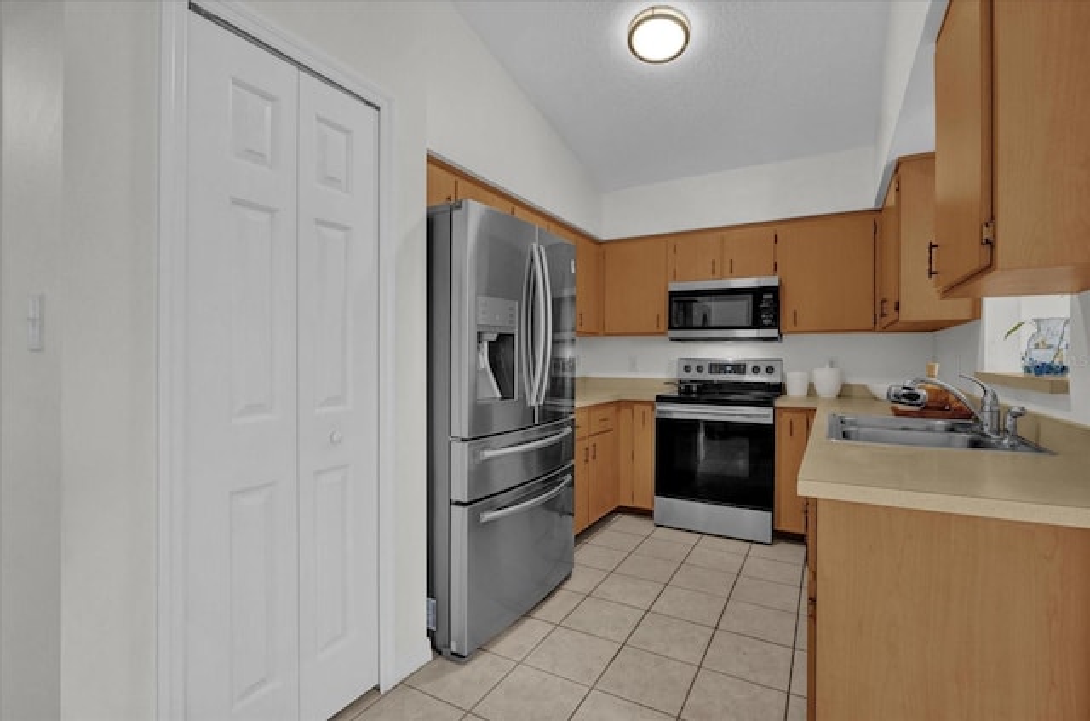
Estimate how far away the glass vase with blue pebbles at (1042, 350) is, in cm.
180.9
